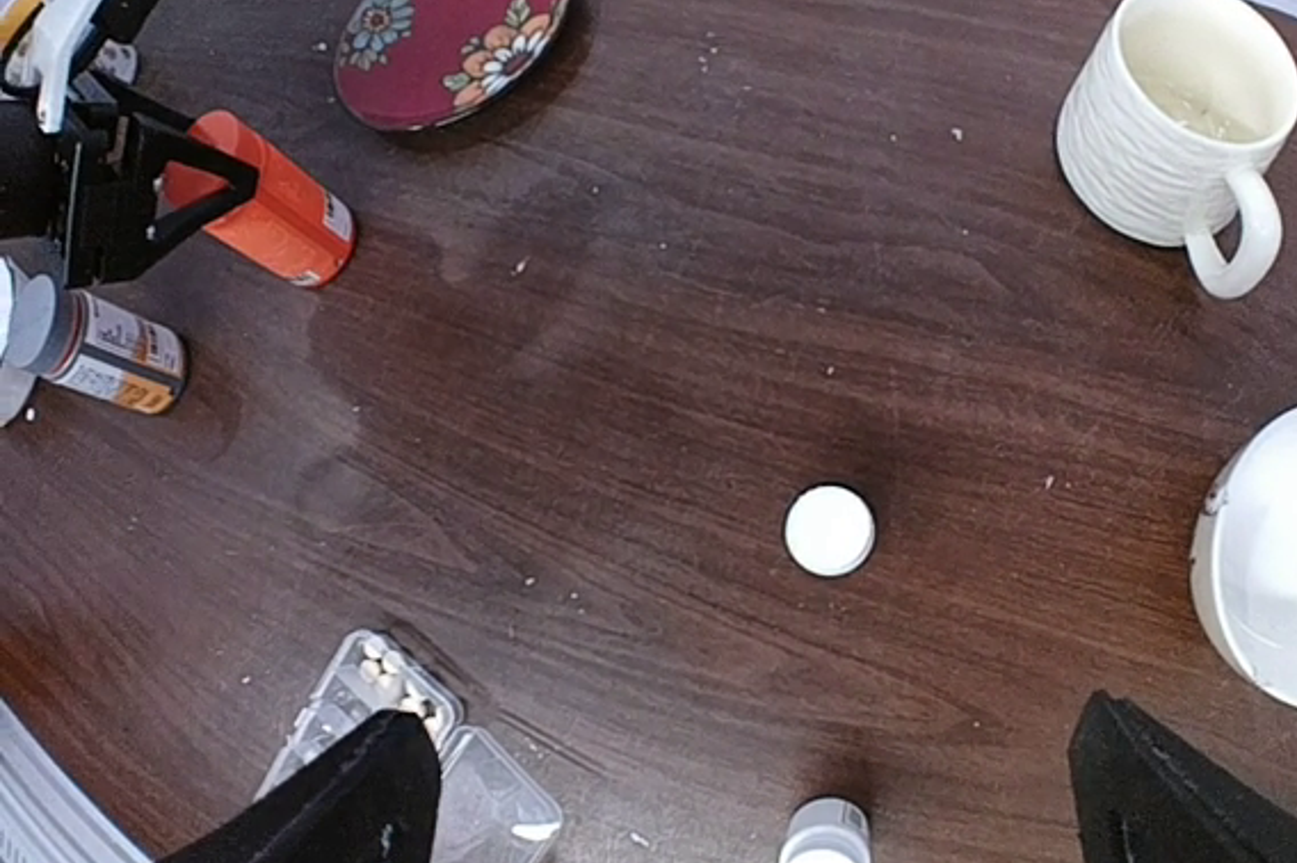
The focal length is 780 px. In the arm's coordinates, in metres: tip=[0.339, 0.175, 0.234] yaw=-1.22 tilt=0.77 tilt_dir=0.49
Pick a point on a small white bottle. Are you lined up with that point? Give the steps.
Small white bottle: pixel (830, 850)
Going straight down, the gripper lands at: (823, 662)
Gap right in the picture ≈ 0.004 m
Gap up in the picture ≈ -0.065 m
Picture right, in the arm's axes = (cos(yaw), sin(yaw)) = (cos(-1.22), sin(-1.22)) = (0.344, -0.939)
Picture up, in the arm's axes = (-sin(yaw), cos(yaw)) = (0.939, 0.344)
Move = gap right × picture right + gap up × picture up = 0.004 × (0.344, -0.939) + (-0.065) × (0.939, 0.344) = (-0.060, -0.026) m
Goal = tip + move = (0.339, 0.175) + (-0.060, -0.026) = (0.279, 0.149) m
Distance to move = √((-0.060)² + (-0.026)²) = 0.065 m
Lined up (within 0.02 m)? 0.065 ≥ 0.02, so no
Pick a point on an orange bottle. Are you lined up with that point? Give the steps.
Orange bottle: pixel (297, 229)
Going straight down, the gripper lands at: (823, 662)
Gap right in the picture ≈ -0.247 m
Gap up in the picture ≈ 0.194 m
Picture right, in the arm's axes = (cos(yaw), sin(yaw)) = (cos(-1.22), sin(-1.22)) = (0.344, -0.939)
Picture up, in the arm's axes = (-sin(yaw), cos(yaw)) = (0.939, 0.344)
Move = gap right × picture right + gap up × picture up = -0.247 × (0.344, -0.939) + 0.194 × (0.939, 0.344) = (0.097, 0.299) m
Goal = tip + move = (0.339, 0.175) + (0.097, 0.299) = (0.436, 0.474) m
Distance to move = √(0.097² + 0.299²) = 0.314 m
Lined up (within 0.02 m)? 0.314 ≥ 0.02, so no
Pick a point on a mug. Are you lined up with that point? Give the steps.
Mug: pixel (1183, 101)
Going straight down, the gripper lands at: (823, 662)
Gap right in the picture ≈ 0.185 m
Gap up in the picture ≈ 0.233 m
Picture right, in the arm's axes = (cos(yaw), sin(yaw)) = (cos(-1.22), sin(-1.22)) = (0.344, -0.939)
Picture up, in the arm's axes = (-sin(yaw), cos(yaw)) = (0.939, 0.344)
Move = gap right × picture right + gap up × picture up = 0.185 × (0.344, -0.939) + 0.233 × (0.939, 0.344) = (0.282, -0.094) m
Goal = tip + move = (0.339, 0.175) + (0.282, -0.094) = (0.621, 0.081) m
Distance to move = √(0.282² + (-0.094)²) = 0.297 m
Lined up (within 0.02 m)? 0.297 ≥ 0.02, so no
